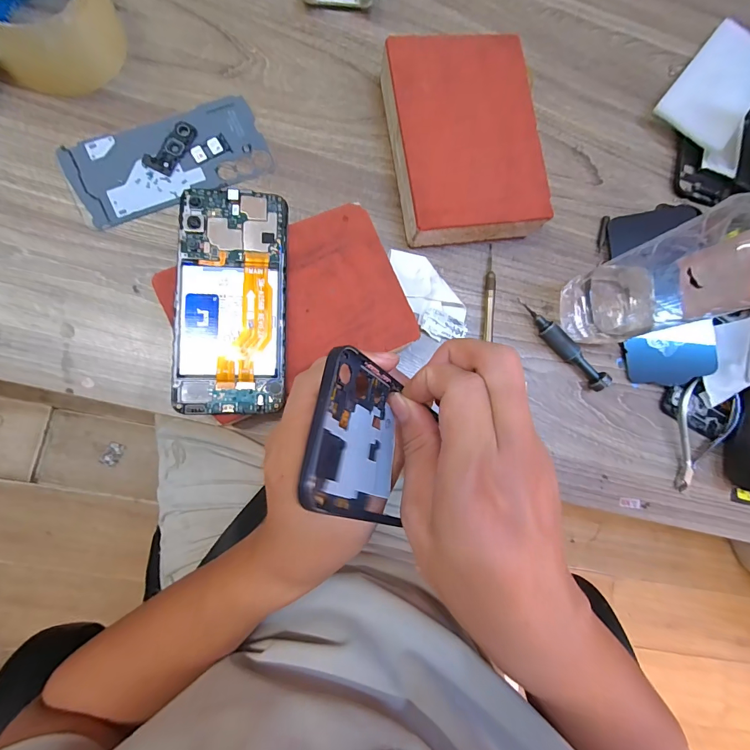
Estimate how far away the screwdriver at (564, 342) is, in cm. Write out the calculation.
Opposite edges: (520, 303), (605, 388)
Actual size across the line of sight: about 10.5 cm
Apparent size = sqrt((605 - 520)^2 + (388 - 303)^2) = 120 px
Focal length: about 380 px
Distance = focal length * actual size / apparent size = 380 * 10.5 / 120 = 33.2 cm
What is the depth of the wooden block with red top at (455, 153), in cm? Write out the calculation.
Opposite edges: (445, 35), (479, 242)
Actual size across the line of sight: about 17.7 cm
Apparent size = sqrt((479 - 445)^2 + (242 - 35)^2) = 210 px
Distance = focal length * actual size / apparent size = 380 * 17.7 / 210 = 32.0 cm
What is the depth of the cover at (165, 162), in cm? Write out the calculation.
Opposite edges: (72, 191), (258, 129)
Actual size across the line of sight: about 15.8 cm
Apparent size = sqrt((258 - 72)^2 + (191 - 129)^2) = 196 px
Distance = focal length * actual size / apparent size = 380 * 15.8 / 196 = 30.6 cm
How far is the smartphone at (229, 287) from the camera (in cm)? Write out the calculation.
Opposite edges: (232, 188), (228, 412)
Actual size across the line of sight: about 15.5 cm
Apparent size = sqrt((232 - 228)^2 + (412 - 188)^2) = 224 px
Distance = focal length * actual size / apparent size = 380 * 15.5 / 224 = 26.3 cm
